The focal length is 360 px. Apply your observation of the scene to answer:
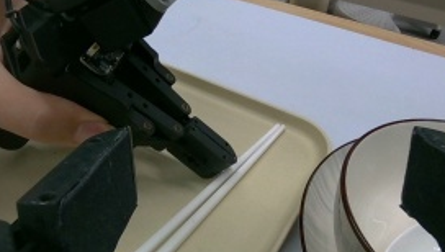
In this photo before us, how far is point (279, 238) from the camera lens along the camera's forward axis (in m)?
0.190

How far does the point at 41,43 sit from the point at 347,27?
43.7 cm

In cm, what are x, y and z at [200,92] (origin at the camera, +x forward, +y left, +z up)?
(31.3, 1.9, 2.9)

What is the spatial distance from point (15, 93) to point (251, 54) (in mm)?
252

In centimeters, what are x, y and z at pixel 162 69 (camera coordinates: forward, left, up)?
(23.2, 3.8, 3.7)

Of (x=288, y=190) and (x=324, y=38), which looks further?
(x=324, y=38)

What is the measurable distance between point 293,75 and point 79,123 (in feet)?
0.737

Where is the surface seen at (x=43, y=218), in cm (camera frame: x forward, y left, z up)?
(6.2, 3.0, -1.6)

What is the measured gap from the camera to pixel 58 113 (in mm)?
177

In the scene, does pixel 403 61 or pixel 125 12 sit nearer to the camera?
pixel 125 12

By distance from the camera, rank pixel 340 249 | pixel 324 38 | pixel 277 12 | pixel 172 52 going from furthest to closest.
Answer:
pixel 277 12 > pixel 324 38 > pixel 172 52 > pixel 340 249

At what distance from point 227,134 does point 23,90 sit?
0.463 feet

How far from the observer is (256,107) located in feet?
0.956

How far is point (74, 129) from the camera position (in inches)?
7.14

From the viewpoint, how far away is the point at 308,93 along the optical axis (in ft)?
1.059

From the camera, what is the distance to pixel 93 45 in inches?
7.32

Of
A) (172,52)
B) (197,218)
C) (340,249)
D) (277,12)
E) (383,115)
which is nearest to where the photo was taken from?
(340,249)

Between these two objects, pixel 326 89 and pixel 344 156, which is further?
pixel 326 89

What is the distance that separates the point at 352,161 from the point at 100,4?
13.6 centimetres

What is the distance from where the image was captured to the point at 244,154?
0.830 ft

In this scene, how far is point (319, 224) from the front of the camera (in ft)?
0.584

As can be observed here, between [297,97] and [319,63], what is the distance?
7.5 centimetres

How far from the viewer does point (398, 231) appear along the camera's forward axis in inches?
6.76
